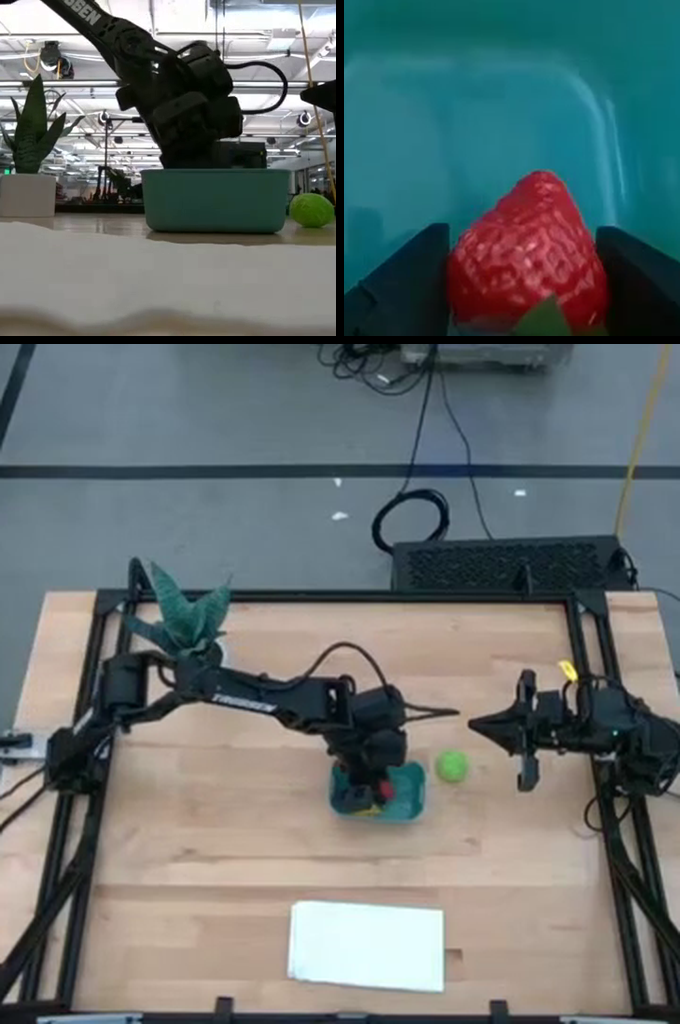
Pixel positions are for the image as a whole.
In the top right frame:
Question: Am I right that the spot at (451, 317) is closer to the camera than the spot at (537, 165), or not?
Answer: yes

Question: Distance from the red strawberry seen at (526, 258) to the spot at (537, 165) in centimeters? Just the number.
Answer: 4.3

Question: Please tell me the depth of the spot at (433, 10) as seen from the camera. Report lengths in centimeters. Just the number.
Answer: 10.8

